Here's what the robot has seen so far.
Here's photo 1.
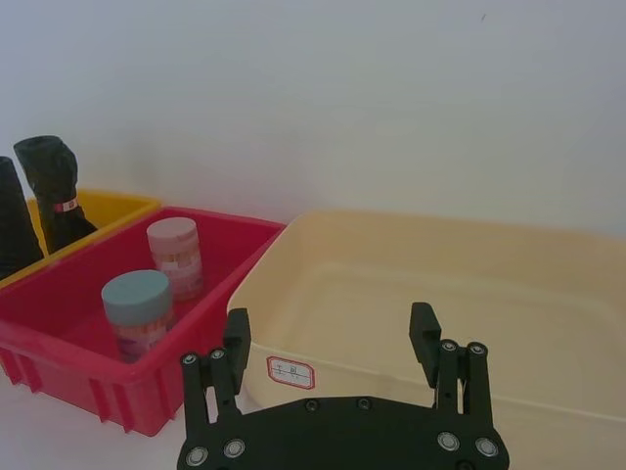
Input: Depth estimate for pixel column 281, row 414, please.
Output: about 11.1 cm
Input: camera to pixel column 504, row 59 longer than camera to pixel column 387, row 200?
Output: no
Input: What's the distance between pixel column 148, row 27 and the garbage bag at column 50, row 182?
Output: about 20.6 cm
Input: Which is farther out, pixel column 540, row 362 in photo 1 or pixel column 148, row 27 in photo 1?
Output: pixel column 148, row 27 in photo 1
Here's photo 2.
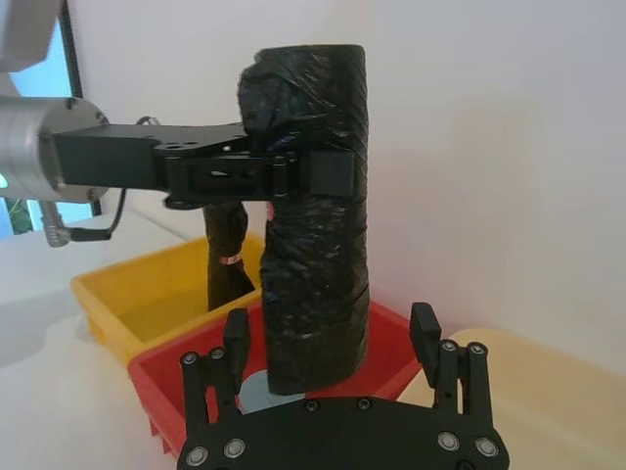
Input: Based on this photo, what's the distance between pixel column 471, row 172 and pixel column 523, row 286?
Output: about 11.9 cm
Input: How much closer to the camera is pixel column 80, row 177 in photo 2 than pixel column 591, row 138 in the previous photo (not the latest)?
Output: 16.0 cm
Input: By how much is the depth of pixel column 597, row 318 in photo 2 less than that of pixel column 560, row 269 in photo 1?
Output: 6.7 cm
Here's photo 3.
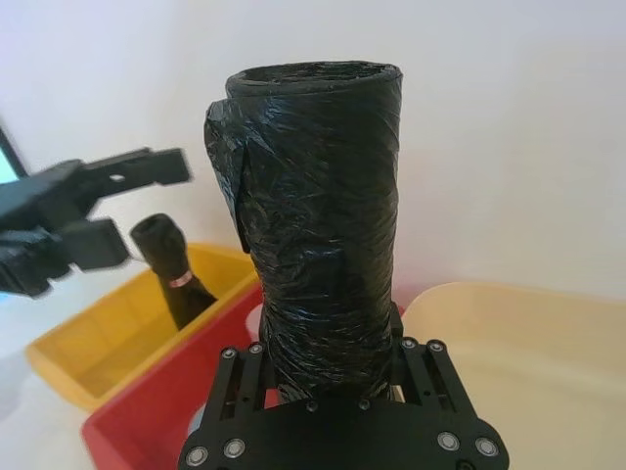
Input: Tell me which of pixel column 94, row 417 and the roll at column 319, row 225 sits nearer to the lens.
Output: the roll at column 319, row 225
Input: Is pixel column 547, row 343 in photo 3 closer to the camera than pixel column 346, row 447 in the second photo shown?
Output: no
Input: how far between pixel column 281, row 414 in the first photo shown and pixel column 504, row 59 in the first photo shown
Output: about 36.3 cm
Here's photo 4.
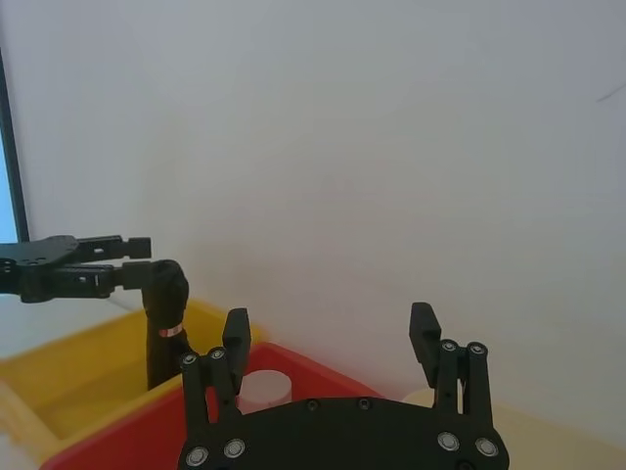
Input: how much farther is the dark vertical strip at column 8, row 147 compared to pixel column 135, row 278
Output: about 52.9 cm
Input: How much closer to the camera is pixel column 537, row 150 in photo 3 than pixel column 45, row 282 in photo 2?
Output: 27.0 cm
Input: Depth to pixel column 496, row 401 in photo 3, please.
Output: about 32.8 cm
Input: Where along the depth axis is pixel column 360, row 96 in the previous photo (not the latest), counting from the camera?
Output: about 8.1 cm
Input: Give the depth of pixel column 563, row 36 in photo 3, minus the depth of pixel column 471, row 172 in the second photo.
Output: -13.4 cm
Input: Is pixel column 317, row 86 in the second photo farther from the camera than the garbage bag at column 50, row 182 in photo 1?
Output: no
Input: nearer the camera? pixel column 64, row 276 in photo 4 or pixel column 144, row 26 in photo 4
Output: pixel column 64, row 276 in photo 4
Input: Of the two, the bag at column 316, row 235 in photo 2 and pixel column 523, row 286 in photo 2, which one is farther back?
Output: pixel column 523, row 286 in photo 2
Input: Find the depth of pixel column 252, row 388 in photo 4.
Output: about 35.1 cm
